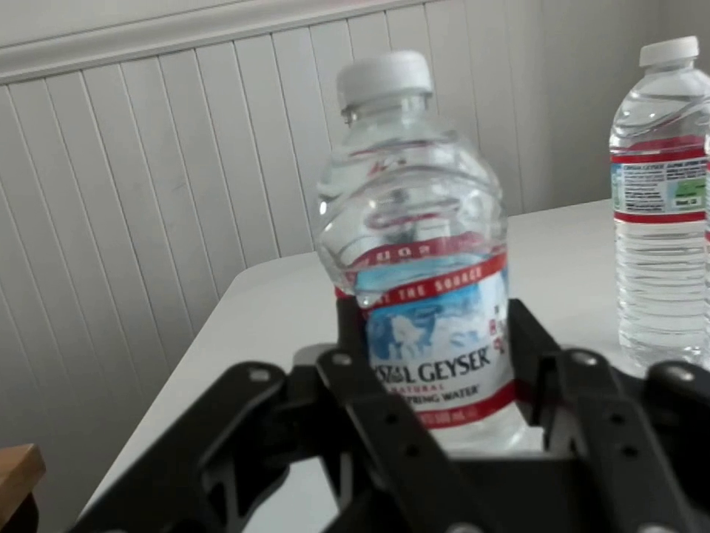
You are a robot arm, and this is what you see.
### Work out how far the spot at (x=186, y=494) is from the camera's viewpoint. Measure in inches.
Approximately 3.3 inches.

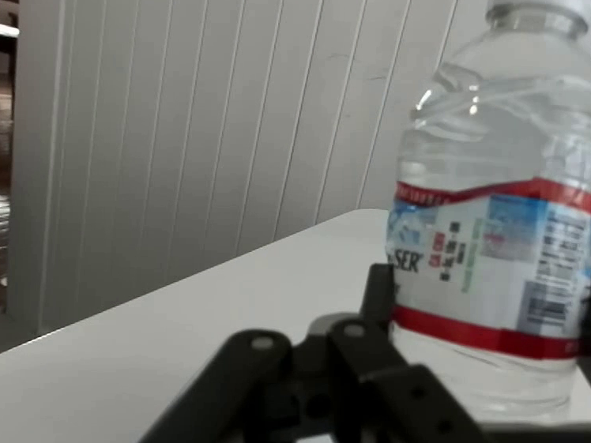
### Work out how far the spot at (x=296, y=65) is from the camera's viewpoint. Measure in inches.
Approximately 45.2 inches.

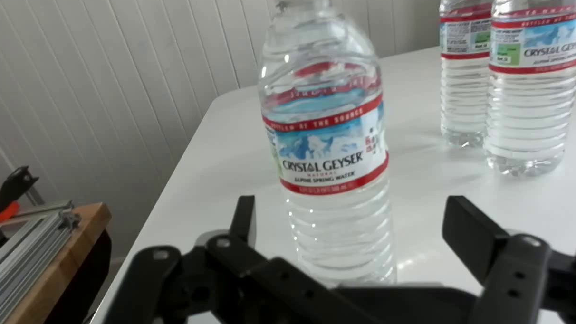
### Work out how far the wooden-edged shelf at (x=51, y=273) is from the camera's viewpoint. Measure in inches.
Approximately 15.4 inches.

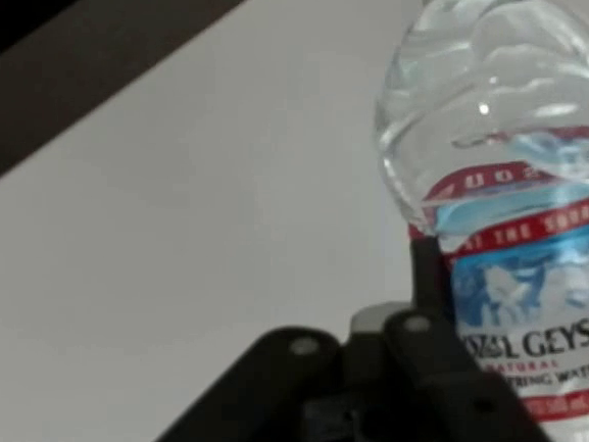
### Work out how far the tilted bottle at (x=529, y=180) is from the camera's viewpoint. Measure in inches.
Approximately 5.7 inches.

